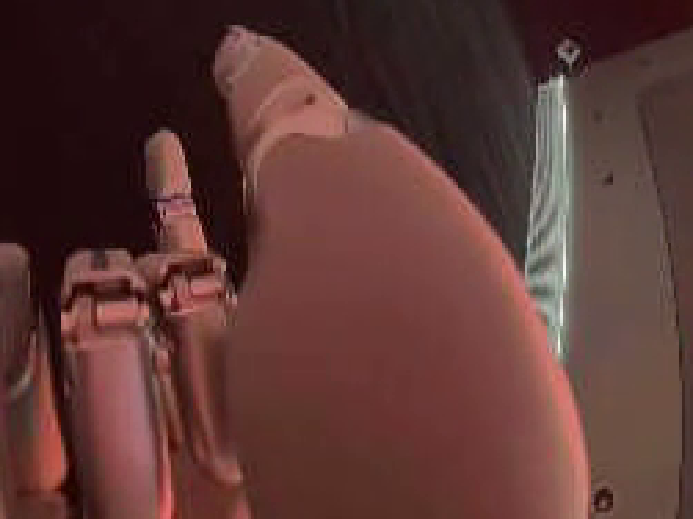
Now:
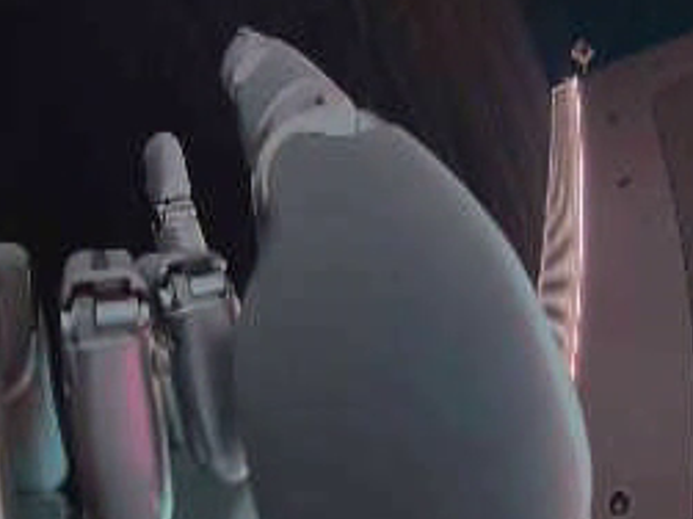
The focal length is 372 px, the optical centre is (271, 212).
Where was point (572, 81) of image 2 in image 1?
[558, 80]
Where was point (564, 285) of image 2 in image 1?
[549, 285]
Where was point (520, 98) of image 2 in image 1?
[505, 97]
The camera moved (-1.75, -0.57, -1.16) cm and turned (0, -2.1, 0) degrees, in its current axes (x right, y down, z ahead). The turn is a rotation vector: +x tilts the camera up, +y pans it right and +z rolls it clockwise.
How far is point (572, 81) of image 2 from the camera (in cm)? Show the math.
Same point in image 1: (558, 80)
Lens distortion: too large to triangulate
Estimated depth ≈ 213.9 cm
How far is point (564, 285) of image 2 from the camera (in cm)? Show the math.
Same point in image 1: (549, 285)
Lens distortion: too large to triangulate
Estimated depth ≈ 135.6 cm
